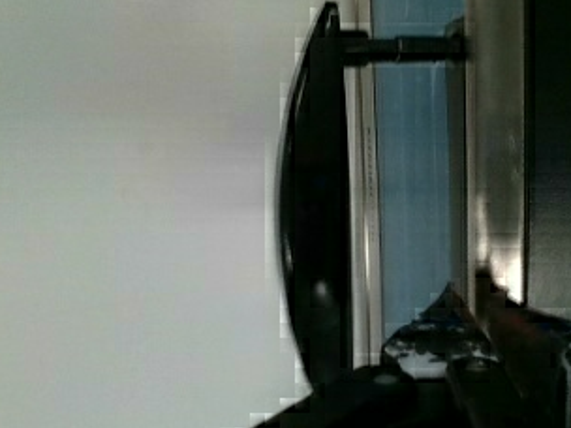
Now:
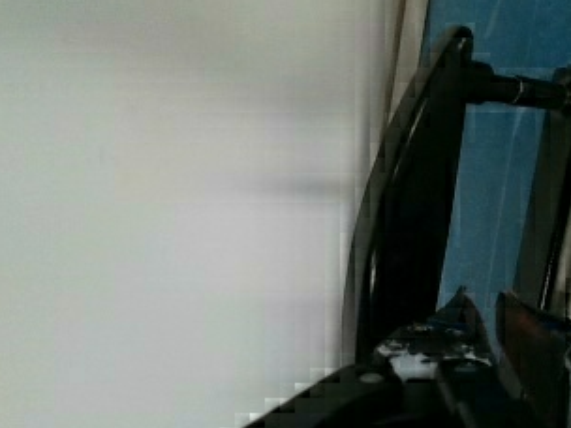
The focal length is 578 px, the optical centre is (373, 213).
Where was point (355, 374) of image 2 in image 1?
on the gripper
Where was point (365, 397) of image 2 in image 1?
on the gripper
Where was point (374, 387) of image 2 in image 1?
on the gripper
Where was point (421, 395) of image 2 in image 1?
on the gripper
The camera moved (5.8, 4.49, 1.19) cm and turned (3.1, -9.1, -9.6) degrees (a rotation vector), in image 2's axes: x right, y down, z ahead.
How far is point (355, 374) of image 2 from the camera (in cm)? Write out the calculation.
In image 1: it moves with the camera, so can't triangulate
Estimated depth ≈ 10.6 cm
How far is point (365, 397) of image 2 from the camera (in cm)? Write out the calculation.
In image 1: it moves with the camera, so can't triangulate
Estimated depth ≈ 9.9 cm
